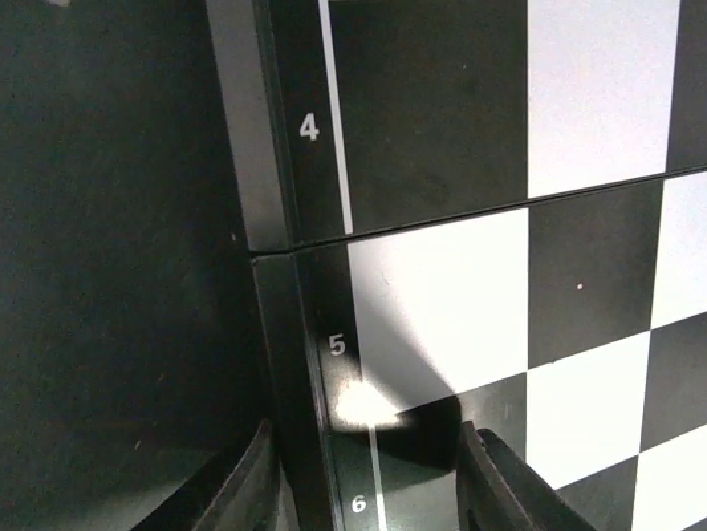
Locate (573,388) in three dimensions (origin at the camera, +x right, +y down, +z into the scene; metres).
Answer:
(0.046, 0.026, 0.106)

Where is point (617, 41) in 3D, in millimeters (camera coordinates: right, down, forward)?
(45, -38, 88)

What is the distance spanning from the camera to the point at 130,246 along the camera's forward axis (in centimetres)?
8.2

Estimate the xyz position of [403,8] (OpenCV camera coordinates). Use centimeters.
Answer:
(0.7, -3.7, 7.6)

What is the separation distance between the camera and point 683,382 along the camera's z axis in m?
0.116

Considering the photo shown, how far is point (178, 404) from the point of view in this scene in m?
0.091

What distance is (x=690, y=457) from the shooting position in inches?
4.89

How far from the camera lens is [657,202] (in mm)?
100

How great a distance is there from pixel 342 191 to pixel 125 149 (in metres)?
0.033

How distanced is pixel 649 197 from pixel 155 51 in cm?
9.1

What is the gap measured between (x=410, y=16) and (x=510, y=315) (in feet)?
0.178

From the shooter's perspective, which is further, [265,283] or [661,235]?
[661,235]

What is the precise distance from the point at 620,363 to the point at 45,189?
4.37 inches

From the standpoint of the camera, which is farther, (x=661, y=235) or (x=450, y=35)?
(x=661, y=235)

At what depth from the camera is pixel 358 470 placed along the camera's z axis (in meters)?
0.094

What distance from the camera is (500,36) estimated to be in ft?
0.268

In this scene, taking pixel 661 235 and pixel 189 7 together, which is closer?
pixel 189 7

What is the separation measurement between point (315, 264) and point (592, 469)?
0.082 m

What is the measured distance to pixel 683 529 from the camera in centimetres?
13.0

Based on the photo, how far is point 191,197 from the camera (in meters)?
0.083
